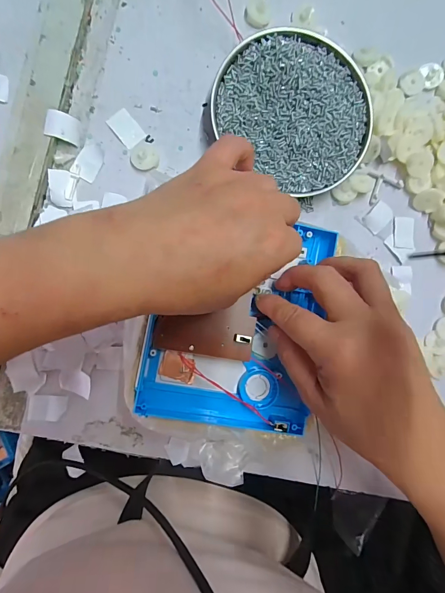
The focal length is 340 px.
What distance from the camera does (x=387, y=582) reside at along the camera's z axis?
0.656 meters

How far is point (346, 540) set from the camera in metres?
0.688

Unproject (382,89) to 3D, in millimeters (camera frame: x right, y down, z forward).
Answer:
(143, -186, 301)

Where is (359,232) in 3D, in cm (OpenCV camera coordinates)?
(12.8, -5.9, 31.3)

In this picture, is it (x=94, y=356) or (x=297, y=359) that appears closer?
(x=297, y=359)

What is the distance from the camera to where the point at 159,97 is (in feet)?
0.947

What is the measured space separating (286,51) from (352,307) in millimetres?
220

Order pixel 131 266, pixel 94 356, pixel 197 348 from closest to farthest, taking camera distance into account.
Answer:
pixel 131 266, pixel 197 348, pixel 94 356

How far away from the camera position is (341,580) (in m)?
0.671

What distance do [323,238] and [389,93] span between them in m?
0.155

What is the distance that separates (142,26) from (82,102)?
0.275ft

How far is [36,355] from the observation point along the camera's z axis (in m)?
0.272

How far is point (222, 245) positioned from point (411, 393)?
13.8 cm

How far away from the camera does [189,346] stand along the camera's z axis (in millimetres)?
254

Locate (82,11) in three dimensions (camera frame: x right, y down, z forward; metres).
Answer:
(-0.113, -0.229, 0.271)

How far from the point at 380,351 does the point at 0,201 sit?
0.967 feet

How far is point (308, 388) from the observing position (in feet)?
0.709

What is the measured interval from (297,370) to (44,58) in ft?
1.014

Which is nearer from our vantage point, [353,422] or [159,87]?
[353,422]

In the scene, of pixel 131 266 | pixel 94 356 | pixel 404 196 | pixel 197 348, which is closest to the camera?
pixel 131 266

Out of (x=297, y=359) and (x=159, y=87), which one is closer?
(x=297, y=359)

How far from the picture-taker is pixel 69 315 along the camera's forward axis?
0.486 feet

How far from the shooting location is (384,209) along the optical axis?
31.2 centimetres
